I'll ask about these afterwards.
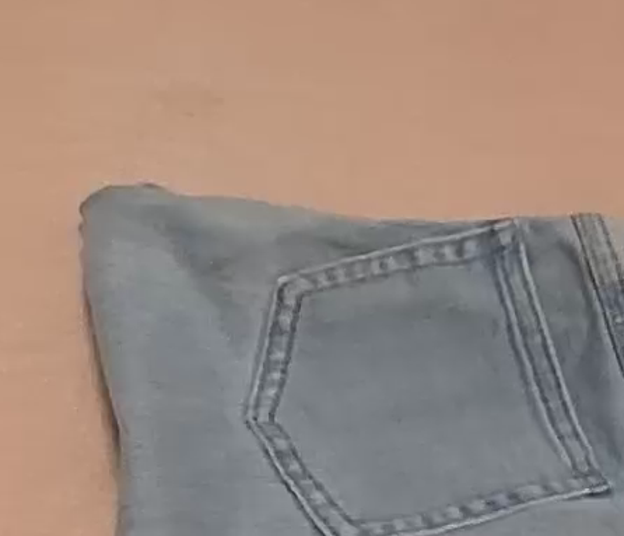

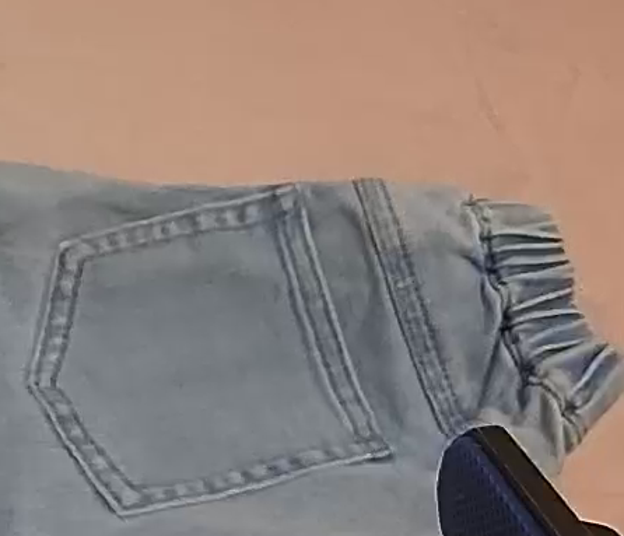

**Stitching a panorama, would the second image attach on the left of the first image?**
no

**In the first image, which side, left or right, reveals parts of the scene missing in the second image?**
left

